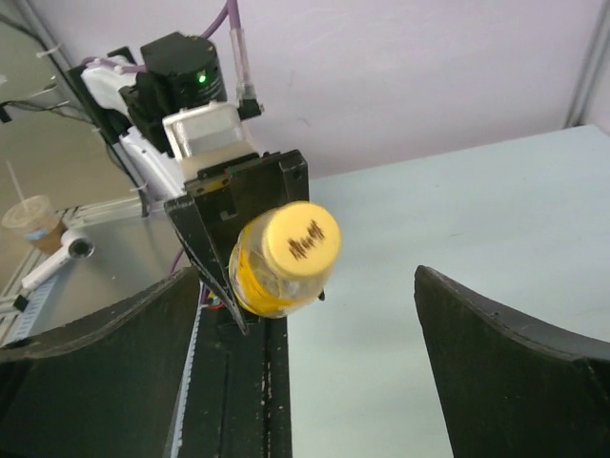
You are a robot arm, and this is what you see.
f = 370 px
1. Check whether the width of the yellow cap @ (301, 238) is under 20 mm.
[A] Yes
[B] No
[B]
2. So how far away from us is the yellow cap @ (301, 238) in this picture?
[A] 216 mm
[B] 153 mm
[B]
